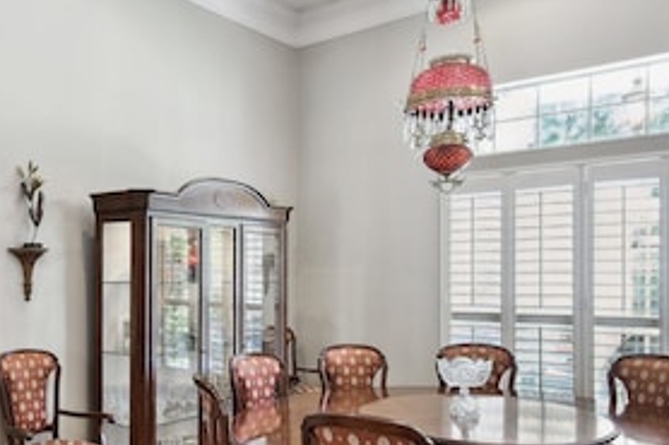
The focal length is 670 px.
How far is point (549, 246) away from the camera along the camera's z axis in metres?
4.98

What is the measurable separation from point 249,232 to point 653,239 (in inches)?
100.0

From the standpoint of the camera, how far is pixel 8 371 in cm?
336

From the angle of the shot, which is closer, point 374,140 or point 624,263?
point 624,263

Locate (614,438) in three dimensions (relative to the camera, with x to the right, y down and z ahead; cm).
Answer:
(109, 89, 293)

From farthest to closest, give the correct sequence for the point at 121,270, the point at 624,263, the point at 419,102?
the point at 624,263, the point at 121,270, the point at 419,102

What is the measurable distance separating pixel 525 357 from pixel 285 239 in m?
1.87

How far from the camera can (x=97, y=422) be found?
3.90 meters

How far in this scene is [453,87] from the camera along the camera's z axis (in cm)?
314

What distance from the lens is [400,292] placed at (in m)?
5.47

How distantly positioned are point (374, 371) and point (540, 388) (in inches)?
54.9

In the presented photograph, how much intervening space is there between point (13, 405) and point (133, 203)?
4.41 feet

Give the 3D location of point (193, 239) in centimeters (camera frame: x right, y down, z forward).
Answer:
(-93, 11, 425)

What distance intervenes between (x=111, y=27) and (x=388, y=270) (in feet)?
9.16

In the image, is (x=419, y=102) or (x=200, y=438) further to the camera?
(x=200, y=438)

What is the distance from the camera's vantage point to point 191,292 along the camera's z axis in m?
4.23

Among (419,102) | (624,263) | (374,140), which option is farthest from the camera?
(374,140)

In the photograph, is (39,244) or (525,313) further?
(525,313)

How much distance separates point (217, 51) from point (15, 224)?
7.70 feet

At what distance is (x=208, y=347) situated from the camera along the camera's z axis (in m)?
4.33

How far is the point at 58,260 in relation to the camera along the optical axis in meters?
3.85

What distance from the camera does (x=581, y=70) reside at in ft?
16.4

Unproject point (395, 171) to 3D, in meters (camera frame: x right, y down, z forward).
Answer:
(0.43, -0.38, 5.57)
